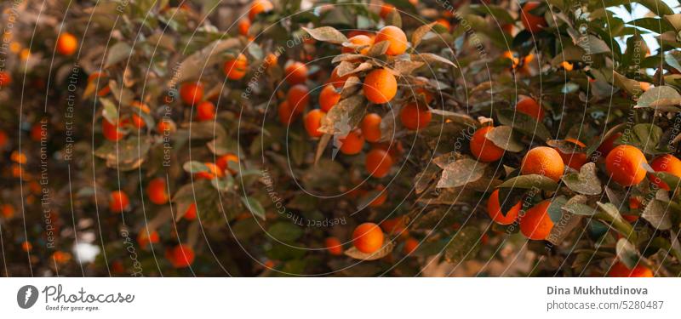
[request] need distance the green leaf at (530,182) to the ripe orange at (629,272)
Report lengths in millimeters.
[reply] Around 258 mm.
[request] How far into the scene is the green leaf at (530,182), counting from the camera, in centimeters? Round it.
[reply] 135 cm or so.
